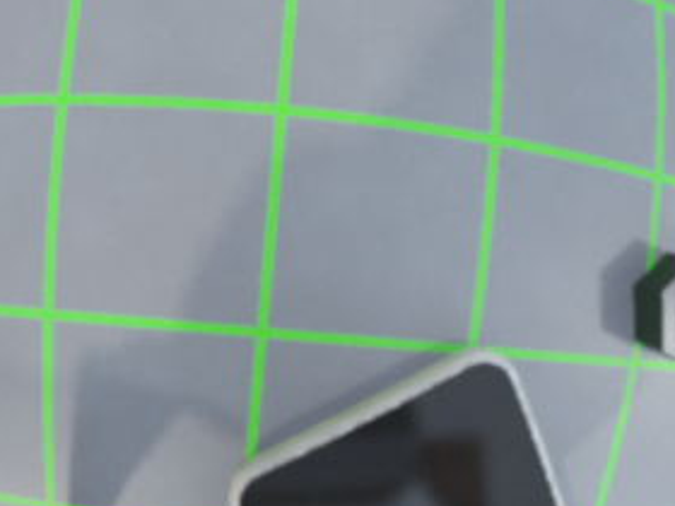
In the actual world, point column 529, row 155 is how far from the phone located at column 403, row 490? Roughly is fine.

85 mm

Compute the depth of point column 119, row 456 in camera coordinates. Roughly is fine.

125 mm

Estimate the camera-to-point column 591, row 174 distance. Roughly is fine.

138 mm

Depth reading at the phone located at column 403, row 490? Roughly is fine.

127 mm

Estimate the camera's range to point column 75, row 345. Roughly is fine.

123 mm

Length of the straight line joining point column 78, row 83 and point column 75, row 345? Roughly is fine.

61 mm

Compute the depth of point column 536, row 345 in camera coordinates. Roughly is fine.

138 mm

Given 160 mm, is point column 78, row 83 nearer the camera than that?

Yes

